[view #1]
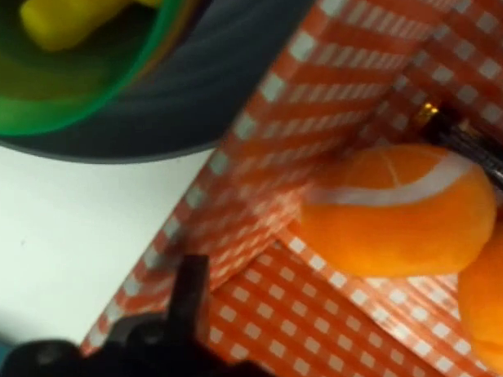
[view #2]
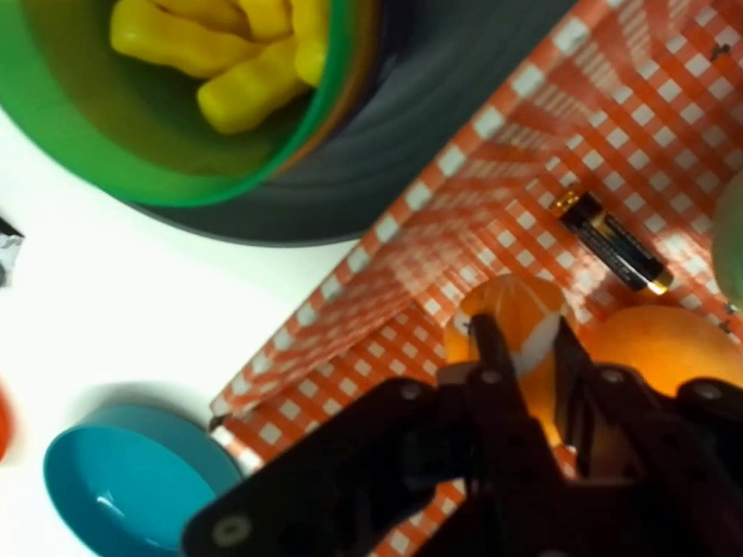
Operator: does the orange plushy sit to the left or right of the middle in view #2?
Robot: right
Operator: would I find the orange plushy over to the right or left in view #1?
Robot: right
